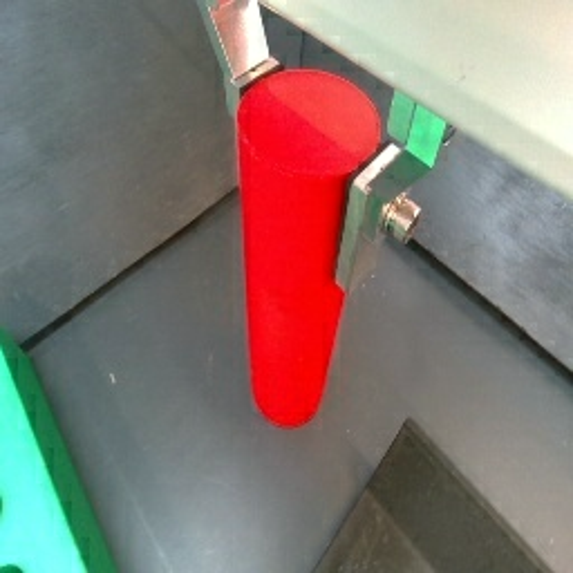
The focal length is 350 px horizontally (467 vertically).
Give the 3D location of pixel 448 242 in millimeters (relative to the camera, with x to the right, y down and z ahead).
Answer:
(135, -28, 280)

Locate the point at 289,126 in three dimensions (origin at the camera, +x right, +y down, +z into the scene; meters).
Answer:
(0.004, -0.044, 0.125)

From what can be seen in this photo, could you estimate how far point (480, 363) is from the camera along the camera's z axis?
0.822 ft

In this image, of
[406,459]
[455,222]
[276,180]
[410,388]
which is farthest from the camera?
[455,222]

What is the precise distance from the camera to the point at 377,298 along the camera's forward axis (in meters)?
0.276

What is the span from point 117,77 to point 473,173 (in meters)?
0.280

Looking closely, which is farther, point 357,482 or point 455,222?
point 455,222

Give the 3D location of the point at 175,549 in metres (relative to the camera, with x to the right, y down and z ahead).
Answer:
(-0.057, 0.107, 0.191)

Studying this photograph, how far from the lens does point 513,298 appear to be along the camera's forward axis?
256mm

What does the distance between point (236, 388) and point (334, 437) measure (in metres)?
0.069

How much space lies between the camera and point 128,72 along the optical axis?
26.6 cm

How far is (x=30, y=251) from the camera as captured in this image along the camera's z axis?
0.238m

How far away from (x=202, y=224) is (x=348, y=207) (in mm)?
215

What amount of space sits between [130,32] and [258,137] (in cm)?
21.0

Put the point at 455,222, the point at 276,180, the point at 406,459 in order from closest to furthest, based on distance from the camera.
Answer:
the point at 276,180 → the point at 406,459 → the point at 455,222

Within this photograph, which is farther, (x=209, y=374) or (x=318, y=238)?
(x=209, y=374)

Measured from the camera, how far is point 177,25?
0.284m

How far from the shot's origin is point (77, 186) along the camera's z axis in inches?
9.90

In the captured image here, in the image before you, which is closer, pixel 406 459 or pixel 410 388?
pixel 406 459

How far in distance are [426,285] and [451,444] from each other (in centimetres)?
9.8

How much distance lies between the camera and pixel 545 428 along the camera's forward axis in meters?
0.229

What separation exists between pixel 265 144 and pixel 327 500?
6.28 inches

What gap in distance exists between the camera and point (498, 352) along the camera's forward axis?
255mm
